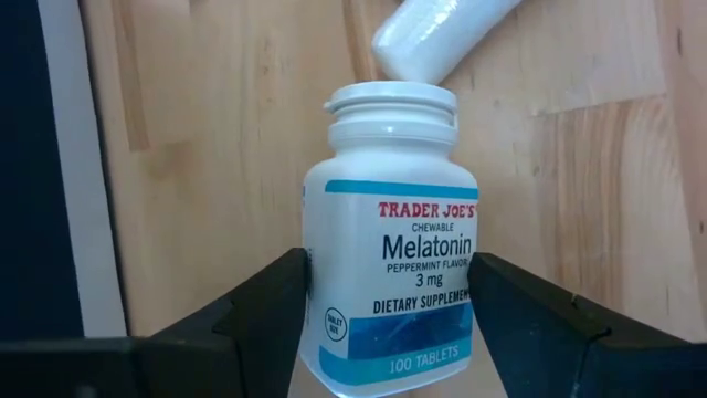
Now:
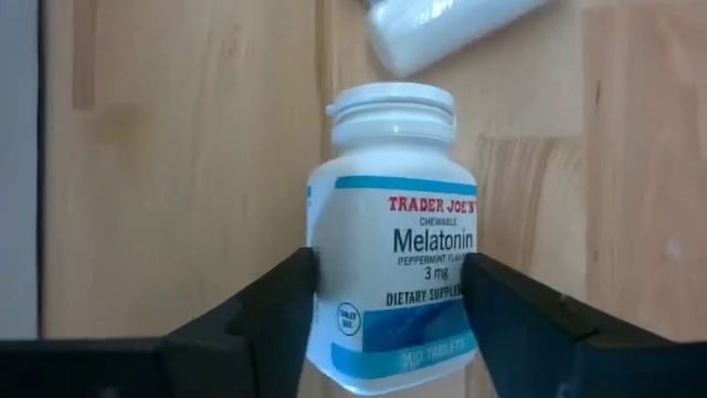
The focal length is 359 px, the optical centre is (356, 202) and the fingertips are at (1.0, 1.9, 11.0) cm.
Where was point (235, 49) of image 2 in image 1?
[270, 67]
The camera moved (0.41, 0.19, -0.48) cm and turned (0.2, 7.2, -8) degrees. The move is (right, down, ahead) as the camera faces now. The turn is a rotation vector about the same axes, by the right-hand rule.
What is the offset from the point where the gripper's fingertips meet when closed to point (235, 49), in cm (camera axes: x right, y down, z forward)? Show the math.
In image 1: (270, 67)
Lens distortion: small
Corrected for the turn = (270, 67) rotated by (-0.2, -7.2, 8) degrees = (241, 49)
Disparity in x = 241 - 235 = 6 px, too small to triangulate
Depth: about 12.9 cm
Right of the camera = (x - centre x) * depth / focal length = (235 - 356) * 12.9 / 359 = -4.3 cm
Down from the camera = (y - centre y) * depth / focal length = (49 - 202) * 12.9 / 359 = -5.5 cm
From the fingertips = (right, down, depth) - fingertips = (-4.3, -5.5, 12.9) - (1.0, 1.9, 11.0) = (-5.3, -7.4, 1.9) cm
Would closing now pinch that exact spot? no
